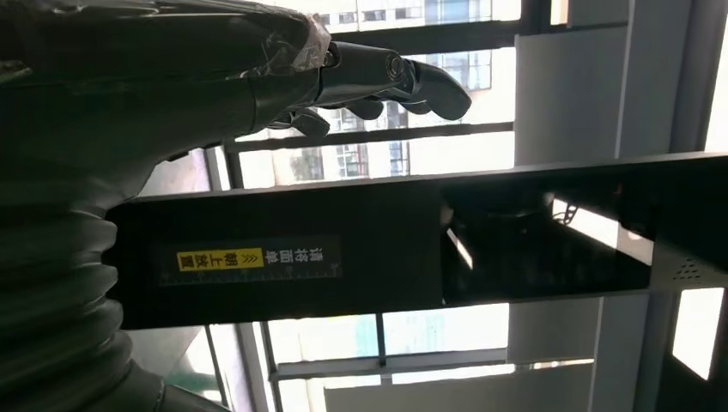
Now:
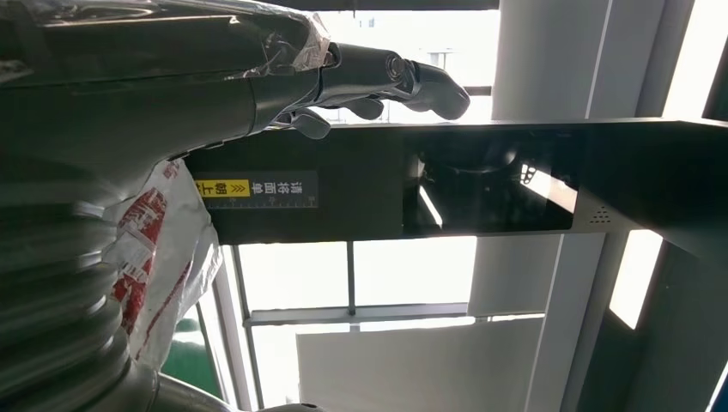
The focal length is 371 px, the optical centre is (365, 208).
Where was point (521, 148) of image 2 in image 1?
[579, 195]
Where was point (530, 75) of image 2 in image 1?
[553, 106]
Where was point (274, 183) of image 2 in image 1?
[290, 250]
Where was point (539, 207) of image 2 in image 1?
[607, 260]
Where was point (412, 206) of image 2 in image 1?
[452, 270]
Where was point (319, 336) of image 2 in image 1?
[349, 390]
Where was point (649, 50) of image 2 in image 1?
[677, 73]
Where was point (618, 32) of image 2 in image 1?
[641, 57]
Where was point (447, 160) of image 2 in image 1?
[491, 214]
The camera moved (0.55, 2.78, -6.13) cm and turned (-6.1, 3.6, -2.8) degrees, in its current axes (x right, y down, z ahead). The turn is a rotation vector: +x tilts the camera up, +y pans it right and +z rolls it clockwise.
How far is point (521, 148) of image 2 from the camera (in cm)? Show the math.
Match in image 1: (579, 195)
Lens distortion: small
With the camera's turn undone = (579, 195) rotated by (6.1, -3.6, 2.8) degrees = (552, 166)
Parallax in x = 552 - 521 = 31 px
Pixels from centre = 552 - 365 = 187 px
Depth = (focal length * move right - pixels from centre * move ahead) / parallax = (371 * 0.55 - 187 * (-6.13)) / 31 = (204.05 - (-1146.31)) / 31 = 1350.36 / 31 = 43.6 cm
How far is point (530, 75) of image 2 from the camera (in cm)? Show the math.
Match in image 1: (553, 106)
Lens distortion: small
With the camera's turn undone = (553, 106) rotated by (6.1, -3.6, 2.8) degrees = (536, 75)
Parallax in x = 536 - 530 = 6 px, too small to triangulate
Estimated depth: about 223.7 cm
